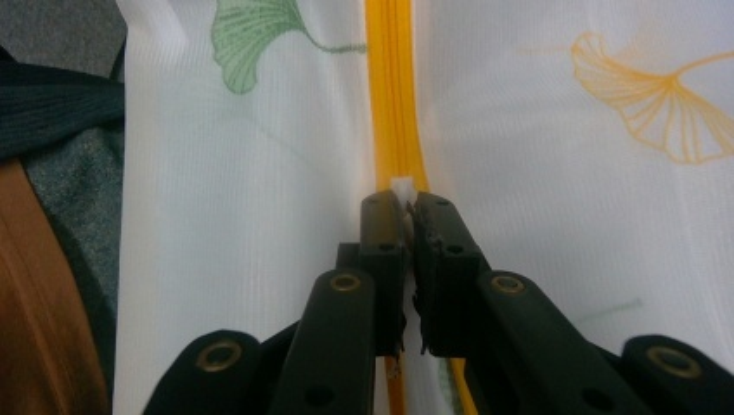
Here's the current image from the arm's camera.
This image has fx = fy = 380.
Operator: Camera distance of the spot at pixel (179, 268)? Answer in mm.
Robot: 102mm
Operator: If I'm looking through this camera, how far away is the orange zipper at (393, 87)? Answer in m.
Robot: 0.108m
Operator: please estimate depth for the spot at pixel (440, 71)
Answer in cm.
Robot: 11.2cm
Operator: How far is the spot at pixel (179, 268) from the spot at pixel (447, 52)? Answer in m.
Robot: 0.098m
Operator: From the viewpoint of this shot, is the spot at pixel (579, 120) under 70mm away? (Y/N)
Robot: N
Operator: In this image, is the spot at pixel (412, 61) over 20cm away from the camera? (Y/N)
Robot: N
